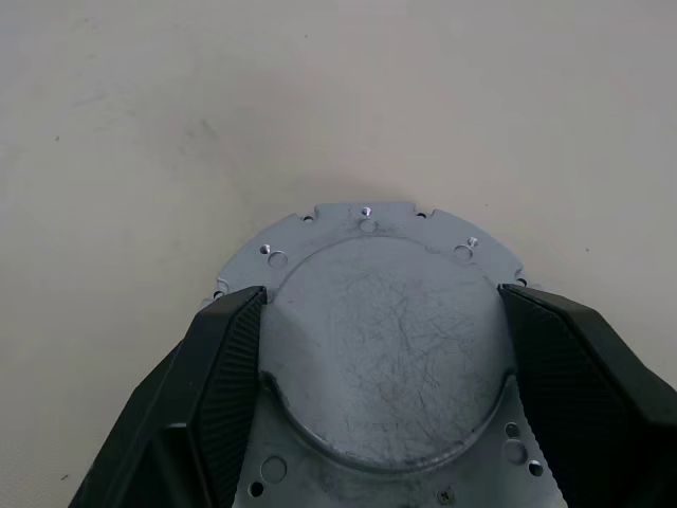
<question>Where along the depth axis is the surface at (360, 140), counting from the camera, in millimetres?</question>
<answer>Approx. 168 millimetres.</answer>
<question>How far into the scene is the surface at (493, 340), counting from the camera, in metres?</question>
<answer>Approx. 0.090 metres.</answer>
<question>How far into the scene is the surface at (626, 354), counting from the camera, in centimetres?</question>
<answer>Approx. 6.5 centimetres.</answer>
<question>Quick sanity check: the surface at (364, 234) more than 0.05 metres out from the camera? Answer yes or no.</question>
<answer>Yes.</answer>
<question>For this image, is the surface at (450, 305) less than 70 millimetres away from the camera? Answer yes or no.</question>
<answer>No.</answer>
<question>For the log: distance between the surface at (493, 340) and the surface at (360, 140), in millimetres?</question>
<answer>Approx. 104 millimetres.</answer>
